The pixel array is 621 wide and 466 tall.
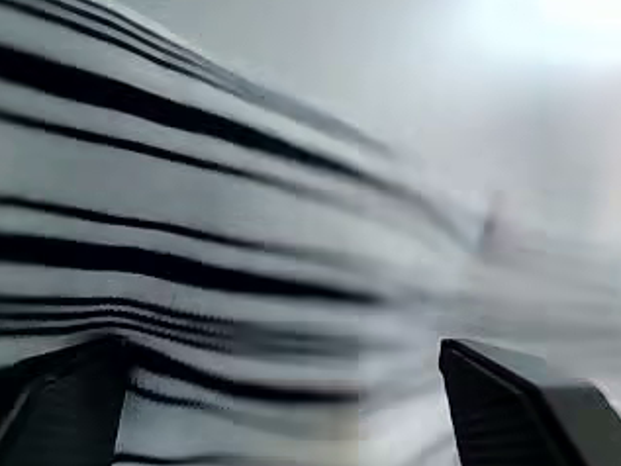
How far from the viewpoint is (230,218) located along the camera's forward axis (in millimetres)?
104

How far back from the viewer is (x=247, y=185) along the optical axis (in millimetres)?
107

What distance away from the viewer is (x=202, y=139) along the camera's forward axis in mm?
101

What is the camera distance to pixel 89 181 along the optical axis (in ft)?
0.291

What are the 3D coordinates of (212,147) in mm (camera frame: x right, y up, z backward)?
(-16, 14, -102)

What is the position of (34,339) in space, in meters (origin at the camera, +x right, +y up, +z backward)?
(-0.040, -0.016, -0.084)

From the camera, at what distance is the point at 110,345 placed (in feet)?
0.280

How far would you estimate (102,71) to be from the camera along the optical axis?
91 millimetres

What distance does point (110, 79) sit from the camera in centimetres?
9.2

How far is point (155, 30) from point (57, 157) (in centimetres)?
2.6

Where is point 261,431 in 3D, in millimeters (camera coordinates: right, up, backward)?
(-9, -37, -108)

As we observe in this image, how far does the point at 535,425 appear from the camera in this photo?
6.5 centimetres

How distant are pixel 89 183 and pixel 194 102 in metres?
0.023

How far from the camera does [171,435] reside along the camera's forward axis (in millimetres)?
97
